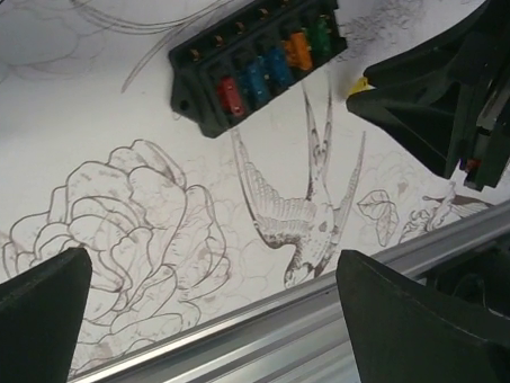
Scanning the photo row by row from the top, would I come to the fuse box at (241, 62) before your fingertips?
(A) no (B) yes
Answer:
(B) yes
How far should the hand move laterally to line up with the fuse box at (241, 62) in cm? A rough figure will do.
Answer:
right: 2 cm
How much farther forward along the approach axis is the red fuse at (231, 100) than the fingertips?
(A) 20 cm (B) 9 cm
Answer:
(B) 9 cm
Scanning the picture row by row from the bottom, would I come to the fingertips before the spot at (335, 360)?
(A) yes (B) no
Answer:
(B) no
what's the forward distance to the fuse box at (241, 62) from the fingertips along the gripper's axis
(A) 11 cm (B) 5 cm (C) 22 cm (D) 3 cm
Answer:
(A) 11 cm
